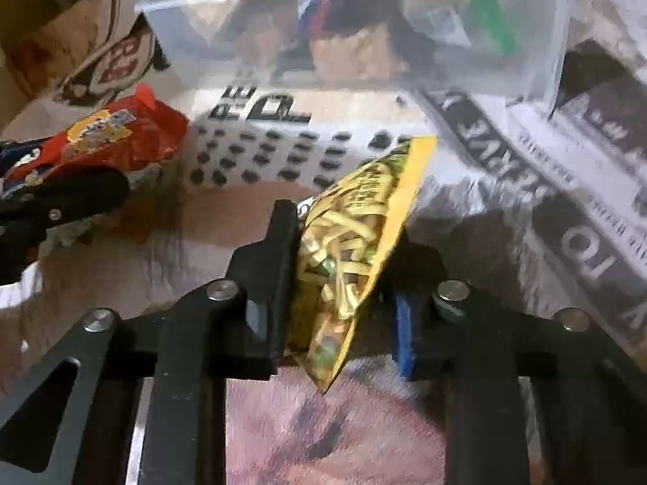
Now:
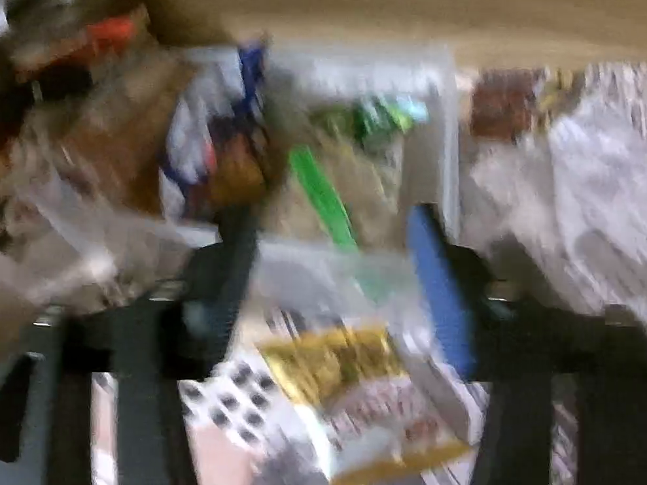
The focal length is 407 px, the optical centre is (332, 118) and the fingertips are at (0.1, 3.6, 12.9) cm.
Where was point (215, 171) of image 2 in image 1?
out of view
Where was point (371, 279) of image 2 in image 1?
[501, 25]
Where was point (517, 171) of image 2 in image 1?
[588, 6]
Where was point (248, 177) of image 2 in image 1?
out of view
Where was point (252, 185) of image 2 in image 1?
out of view
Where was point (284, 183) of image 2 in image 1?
out of view
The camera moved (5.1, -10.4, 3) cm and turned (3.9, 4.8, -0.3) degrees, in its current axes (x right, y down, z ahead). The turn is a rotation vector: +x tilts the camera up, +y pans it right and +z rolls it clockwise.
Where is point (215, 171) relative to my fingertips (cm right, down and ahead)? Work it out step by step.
Same point in image 1: out of view, so can't triangulate
Depth by eye ≈ 18.0 cm
Right of the camera ≈ -5.4 cm
Down from the camera ≈ 2.5 cm
Offset = (right, down, depth) − fingertips = (-5.4, 2.5, 18.0) − (0.1, 3.6, 12.9) = (-5.5, -1.1, 5.1) cm
Between the fingers? no
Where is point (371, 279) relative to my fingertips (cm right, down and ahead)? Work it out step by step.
Same point in image 1: (501, 25)
Lens distortion: too large to triangulate
Depth by eye ≈ 15.4 cm
Right of the camera ≈ 1.6 cm
Down from the camera ≈ 6.5 cm
Offset = (right, down, depth) − fingertips = (1.6, 6.5, 15.4) − (0.1, 3.6, 12.9) = (1.5, 2.9, 2.5) cm
Between the fingers? no
